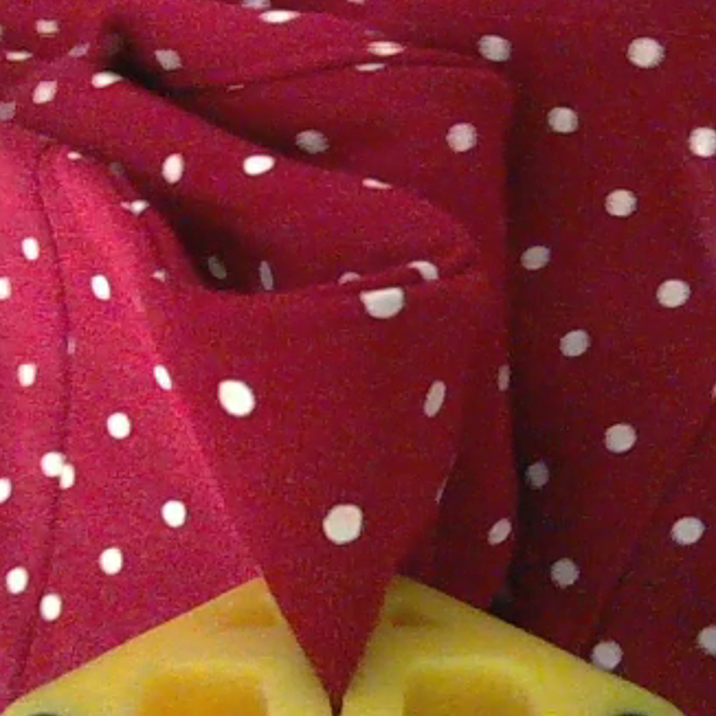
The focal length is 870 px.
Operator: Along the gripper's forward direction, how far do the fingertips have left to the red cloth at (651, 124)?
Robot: 3.1 centimetres
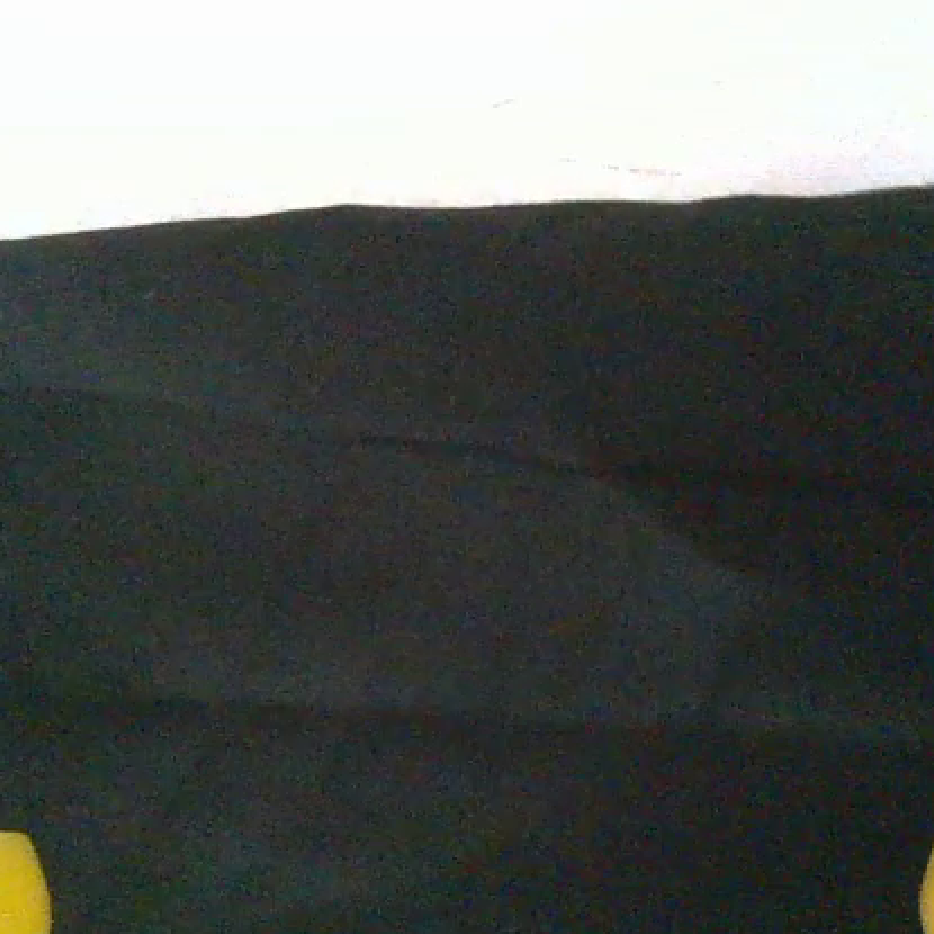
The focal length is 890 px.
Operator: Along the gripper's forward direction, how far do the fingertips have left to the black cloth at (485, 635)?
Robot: 8.1 centimetres
